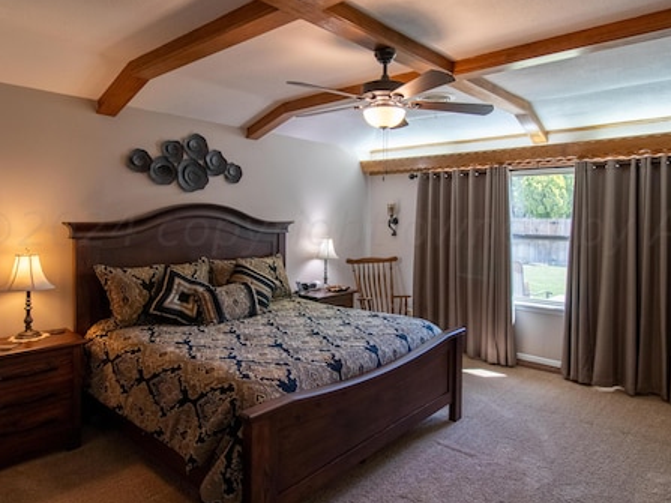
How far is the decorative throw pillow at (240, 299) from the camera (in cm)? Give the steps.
Opposite edges: (218, 305), (257, 295)
True span ~ 31.1 cm
Apparent span = sqrt((257 - 218)**2 + (305 - 295)**2) = 40 px
Focal length ~ 450 px
Depth = focal length * true span / apparent span = 450 * 31.1 / 40 = 349.9 cm
